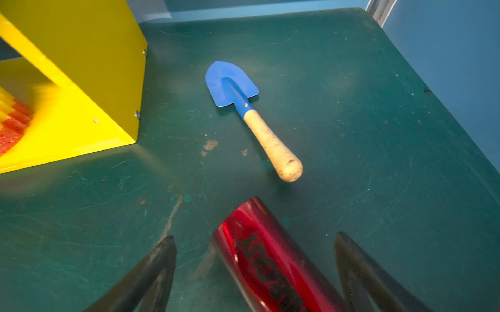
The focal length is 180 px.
Query: Give me the side offset to the glossy red cylinder @ (265, 257), measured from the fingertips. (Unit: mm) Just the number. Positive means right.
Result: +10
Query: What's the end-effector-frame vertical offset between the gripper's line and the glossy red cylinder @ (265, 257)? (Unit: mm) Just the number. Positive means up.
Result: -23
